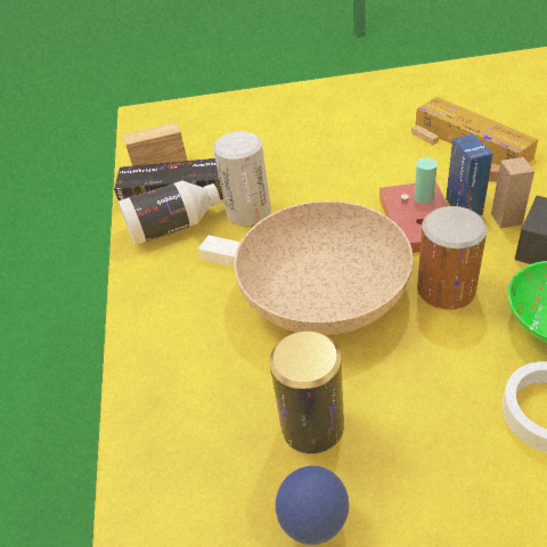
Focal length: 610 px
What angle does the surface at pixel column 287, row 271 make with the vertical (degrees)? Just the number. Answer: 89
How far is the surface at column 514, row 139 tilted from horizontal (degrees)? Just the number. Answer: 0
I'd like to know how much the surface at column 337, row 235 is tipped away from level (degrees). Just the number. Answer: 43
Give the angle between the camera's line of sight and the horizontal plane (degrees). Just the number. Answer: 44
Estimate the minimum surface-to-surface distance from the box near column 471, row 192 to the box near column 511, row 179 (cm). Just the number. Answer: 1.2
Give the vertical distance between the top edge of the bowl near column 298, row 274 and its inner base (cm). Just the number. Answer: 5.5
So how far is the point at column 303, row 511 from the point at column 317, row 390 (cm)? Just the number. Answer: 10.1
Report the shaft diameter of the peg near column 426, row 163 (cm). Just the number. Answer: 2.9
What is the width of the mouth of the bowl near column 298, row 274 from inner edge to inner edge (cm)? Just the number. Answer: 21.2
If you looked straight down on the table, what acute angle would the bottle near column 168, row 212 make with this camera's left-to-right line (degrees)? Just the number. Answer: 24
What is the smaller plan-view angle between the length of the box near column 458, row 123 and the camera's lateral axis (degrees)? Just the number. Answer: 50
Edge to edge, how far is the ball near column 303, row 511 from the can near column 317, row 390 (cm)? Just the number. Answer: 3.3
